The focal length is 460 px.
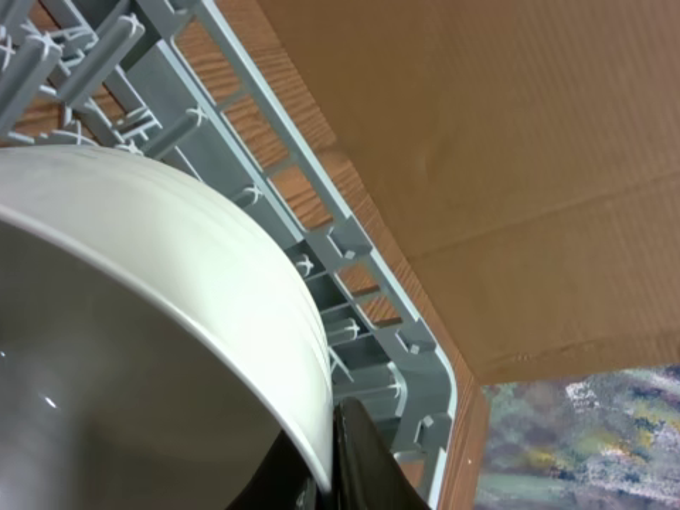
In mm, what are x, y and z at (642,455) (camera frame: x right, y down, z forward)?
(382, 253, 585)

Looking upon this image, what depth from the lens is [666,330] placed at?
490 mm

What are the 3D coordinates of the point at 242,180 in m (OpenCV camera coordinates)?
(-0.066, -0.050, 0.310)

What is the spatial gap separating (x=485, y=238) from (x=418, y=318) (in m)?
0.213

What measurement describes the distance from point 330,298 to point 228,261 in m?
0.269

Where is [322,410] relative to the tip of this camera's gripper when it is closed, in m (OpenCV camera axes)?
(-0.001, -0.008, -0.015)

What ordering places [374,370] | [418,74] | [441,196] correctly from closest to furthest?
[374,370], [418,74], [441,196]

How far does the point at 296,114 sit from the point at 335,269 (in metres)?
0.227

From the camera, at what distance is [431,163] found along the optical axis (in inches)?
19.64

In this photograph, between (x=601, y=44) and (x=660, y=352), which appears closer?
(x=601, y=44)

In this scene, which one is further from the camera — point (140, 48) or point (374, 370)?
point (374, 370)

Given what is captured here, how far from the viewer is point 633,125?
16.14 inches

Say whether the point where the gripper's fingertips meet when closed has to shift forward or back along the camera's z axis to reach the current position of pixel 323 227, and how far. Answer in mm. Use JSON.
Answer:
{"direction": "forward", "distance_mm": 223}

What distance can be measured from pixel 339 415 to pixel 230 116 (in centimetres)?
25.0

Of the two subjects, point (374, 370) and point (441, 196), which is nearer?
point (374, 370)

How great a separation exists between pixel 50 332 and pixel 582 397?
61.3cm

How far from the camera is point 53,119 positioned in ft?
0.851

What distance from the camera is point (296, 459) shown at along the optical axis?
6.6 cm

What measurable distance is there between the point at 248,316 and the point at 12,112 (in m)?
0.211

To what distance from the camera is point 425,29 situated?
0.437 metres

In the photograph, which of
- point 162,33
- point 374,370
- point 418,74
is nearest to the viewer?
point 162,33

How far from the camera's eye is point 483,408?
61.3 cm

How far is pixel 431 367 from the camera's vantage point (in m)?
0.354

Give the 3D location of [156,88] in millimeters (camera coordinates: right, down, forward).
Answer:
(-119, -108, 294)

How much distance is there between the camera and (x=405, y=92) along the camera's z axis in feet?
1.554

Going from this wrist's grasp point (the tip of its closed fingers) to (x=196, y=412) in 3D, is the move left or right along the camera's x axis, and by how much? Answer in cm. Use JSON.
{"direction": "left", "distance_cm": 3.8}

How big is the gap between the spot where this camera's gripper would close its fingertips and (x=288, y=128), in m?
0.224
